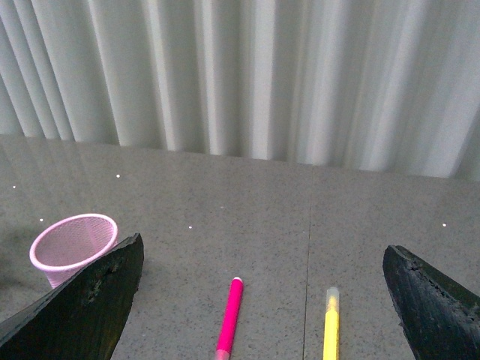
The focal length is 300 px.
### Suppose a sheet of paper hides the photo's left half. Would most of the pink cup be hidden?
Yes

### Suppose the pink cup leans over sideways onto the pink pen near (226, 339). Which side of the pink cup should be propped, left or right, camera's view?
Right

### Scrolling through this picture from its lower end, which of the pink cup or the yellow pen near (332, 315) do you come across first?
The yellow pen

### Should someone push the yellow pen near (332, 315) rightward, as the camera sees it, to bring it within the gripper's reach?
No

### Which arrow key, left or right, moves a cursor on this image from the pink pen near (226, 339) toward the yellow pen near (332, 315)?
Right

